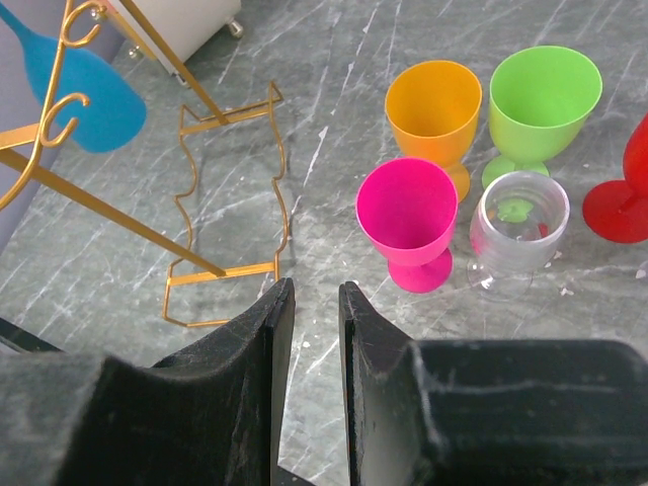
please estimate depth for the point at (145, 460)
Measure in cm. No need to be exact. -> Approx. 4 centimeters
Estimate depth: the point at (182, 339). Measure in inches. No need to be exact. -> Approx. 21 inches
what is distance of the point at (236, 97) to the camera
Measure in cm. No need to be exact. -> Approx. 65 centimeters
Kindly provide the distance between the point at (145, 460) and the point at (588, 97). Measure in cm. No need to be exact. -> Approx. 40 centimeters
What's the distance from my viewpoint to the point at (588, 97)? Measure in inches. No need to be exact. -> Approx. 13 inches
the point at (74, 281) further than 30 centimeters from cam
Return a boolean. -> True
